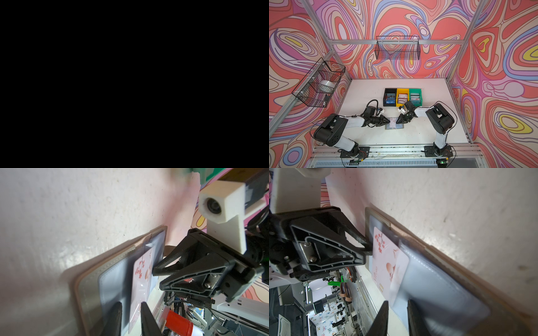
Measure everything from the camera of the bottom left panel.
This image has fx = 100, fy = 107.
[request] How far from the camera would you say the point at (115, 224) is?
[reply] 72 millimetres
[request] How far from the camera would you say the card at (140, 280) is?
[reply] 117 millimetres
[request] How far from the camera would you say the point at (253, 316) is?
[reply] 318 millimetres
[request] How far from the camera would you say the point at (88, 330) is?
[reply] 75 millimetres
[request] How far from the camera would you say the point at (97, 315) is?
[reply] 78 millimetres
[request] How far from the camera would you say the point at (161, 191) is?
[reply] 127 millimetres
